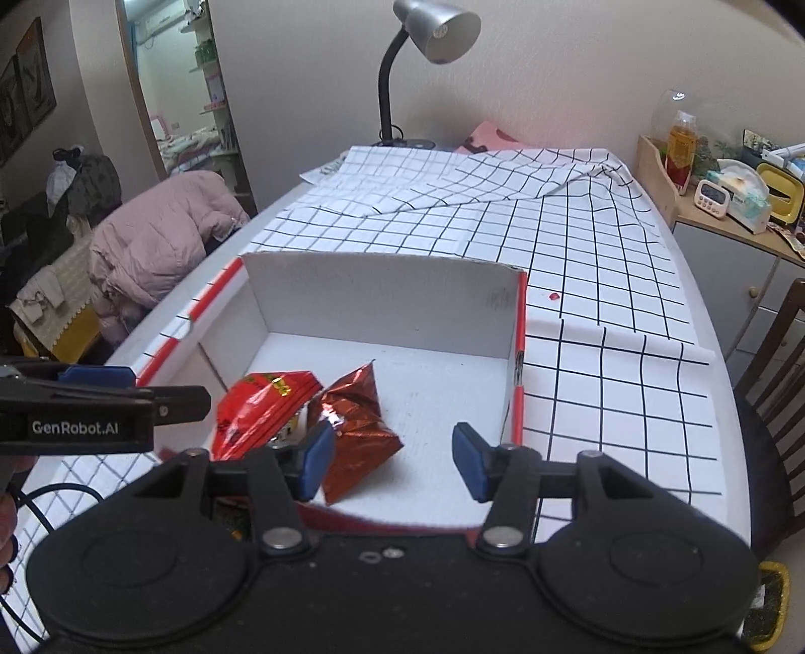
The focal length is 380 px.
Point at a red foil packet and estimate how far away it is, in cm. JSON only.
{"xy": [367, 443], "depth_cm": 25.6}
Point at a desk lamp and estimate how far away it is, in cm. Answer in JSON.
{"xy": [443, 32], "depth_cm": 50.0}
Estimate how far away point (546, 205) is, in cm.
60.0
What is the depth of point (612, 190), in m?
0.588
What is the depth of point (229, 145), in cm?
263.1
